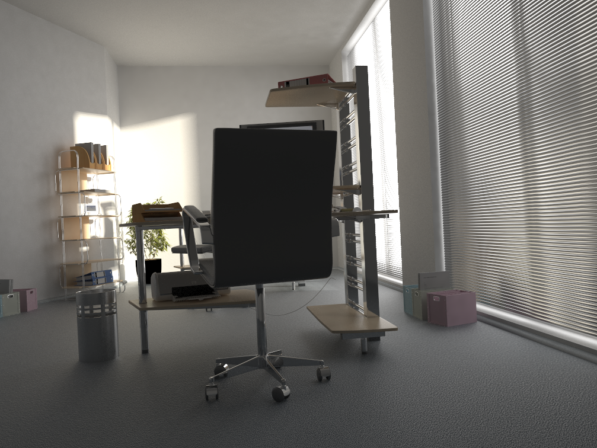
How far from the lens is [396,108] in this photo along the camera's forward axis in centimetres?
488

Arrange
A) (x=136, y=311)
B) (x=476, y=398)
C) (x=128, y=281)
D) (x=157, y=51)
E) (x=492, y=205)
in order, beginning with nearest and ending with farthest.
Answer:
(x=476, y=398)
(x=492, y=205)
(x=136, y=311)
(x=157, y=51)
(x=128, y=281)

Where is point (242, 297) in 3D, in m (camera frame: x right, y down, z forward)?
(-0.32, 0.42, 3.01)

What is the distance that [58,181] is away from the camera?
569 cm

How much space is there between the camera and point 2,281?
468cm

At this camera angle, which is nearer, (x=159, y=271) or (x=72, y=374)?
(x=72, y=374)

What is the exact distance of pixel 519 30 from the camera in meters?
2.98

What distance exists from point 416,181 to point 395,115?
2.62ft

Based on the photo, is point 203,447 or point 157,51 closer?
point 203,447

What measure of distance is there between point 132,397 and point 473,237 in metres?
2.48

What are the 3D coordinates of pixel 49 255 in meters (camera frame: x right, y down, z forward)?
(-2.62, 0.33, 5.53)

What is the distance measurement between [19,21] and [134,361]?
422 centimetres

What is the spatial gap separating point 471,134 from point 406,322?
4.45 ft

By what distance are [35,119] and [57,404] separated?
4.15 metres

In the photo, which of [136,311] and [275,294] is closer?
[136,311]

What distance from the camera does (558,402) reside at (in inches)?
74.4

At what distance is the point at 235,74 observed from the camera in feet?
24.7

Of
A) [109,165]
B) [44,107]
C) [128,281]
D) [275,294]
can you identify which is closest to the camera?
[275,294]

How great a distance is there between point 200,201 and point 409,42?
13.0 feet

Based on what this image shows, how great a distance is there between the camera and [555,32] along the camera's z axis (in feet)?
8.72

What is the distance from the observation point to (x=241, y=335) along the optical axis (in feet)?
10.9

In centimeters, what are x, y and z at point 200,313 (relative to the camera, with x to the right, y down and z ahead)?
(-79, 72, 423)

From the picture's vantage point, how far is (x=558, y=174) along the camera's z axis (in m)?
2.69
